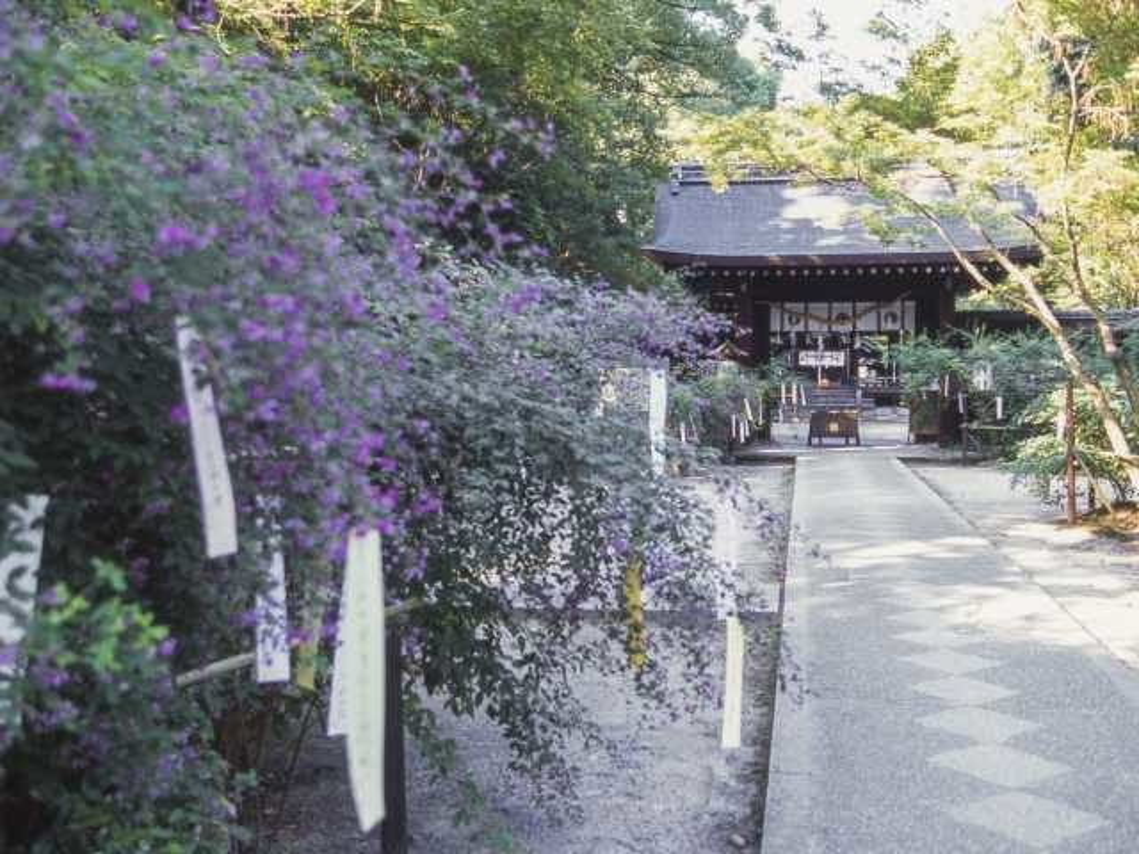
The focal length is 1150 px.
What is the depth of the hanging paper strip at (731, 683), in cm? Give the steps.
Endpoints: (736, 617), (730, 750)
Physical size ≈ 37.0 cm
Size in pixels = √((736 − 730)² + (750 − 617)²) = 133 px
Distance from the camera = focal length × physical size / size in pixels = 1150 × 37.0 / 133 = 319.9 cm
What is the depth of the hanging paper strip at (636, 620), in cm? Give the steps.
Endpoints: (631, 558), (637, 669)
Physical size ≈ 31.1 cm
Size in pixels = √((637 − 631)² + (669 − 558)²) = 111 px
Distance from the camera = focal length × physical size / size in pixels = 1150 × 31.1 / 111 = 322.2 cm
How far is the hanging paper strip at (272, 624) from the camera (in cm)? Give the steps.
Endpoints: (273, 550), (273, 683)
Physical size ≈ 23.4 cm
Size in pixels = 683 − 550 = 133 px
Distance from the camera = focal length × physical size / size in pixels = 1150 × 23.4 / 133 = 202.3 cm
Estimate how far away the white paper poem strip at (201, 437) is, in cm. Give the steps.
Endpoints: (188, 317), (222, 558)
Physical size ≈ 33.2 cm
Size in pixels = √((222 − 188)² + (558 − 317)²) = 243 px
Distance from the camera = focal length × physical size / size in pixels = 1150 × 33.2 / 243 = 157.1 cm
